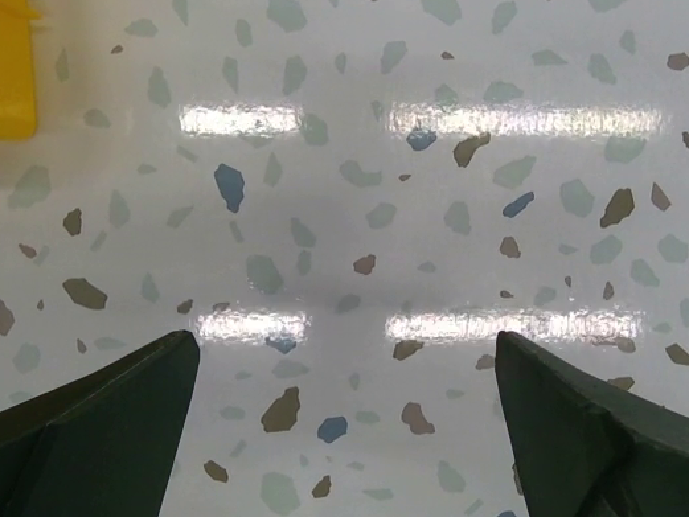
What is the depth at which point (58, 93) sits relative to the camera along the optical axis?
23.1cm

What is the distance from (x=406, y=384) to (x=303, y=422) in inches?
2.09

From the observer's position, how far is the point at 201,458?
0.255 meters

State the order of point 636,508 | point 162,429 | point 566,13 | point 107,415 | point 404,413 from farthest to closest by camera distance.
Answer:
1. point 404,413
2. point 566,13
3. point 162,429
4. point 107,415
5. point 636,508

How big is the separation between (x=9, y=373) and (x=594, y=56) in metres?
0.306

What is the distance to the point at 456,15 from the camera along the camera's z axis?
0.717 feet

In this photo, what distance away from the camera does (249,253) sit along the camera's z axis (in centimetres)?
23.8

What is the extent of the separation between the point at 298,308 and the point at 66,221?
0.112 meters

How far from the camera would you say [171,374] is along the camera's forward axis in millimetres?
132

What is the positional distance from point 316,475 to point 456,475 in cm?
6.9

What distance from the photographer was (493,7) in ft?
0.713

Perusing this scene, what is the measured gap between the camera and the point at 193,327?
24.5 centimetres

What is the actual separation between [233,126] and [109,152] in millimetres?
57

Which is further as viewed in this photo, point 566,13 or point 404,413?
point 404,413

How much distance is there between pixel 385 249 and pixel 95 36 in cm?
15.6

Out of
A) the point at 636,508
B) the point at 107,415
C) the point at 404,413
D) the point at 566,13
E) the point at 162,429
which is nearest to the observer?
the point at 636,508

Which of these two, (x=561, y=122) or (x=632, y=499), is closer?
(x=632, y=499)

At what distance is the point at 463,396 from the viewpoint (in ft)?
0.802

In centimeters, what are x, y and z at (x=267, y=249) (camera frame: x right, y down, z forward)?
(-3.5, -0.4, 23.7)

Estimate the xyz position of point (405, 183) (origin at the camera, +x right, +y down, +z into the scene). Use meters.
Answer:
(0.027, -0.034, 0.230)

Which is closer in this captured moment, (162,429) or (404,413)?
(162,429)

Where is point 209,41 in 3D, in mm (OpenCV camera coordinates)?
(-58, -94, 225)

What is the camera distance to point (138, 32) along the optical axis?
0.225 m
